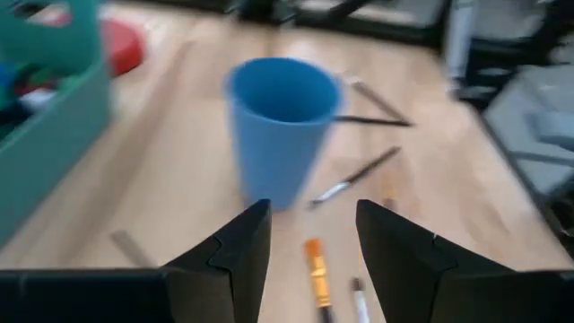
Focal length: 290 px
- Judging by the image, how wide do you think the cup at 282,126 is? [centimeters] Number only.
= 6.7
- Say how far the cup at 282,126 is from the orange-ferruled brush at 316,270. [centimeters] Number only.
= 13.3
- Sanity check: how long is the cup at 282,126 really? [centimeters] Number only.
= 13.5
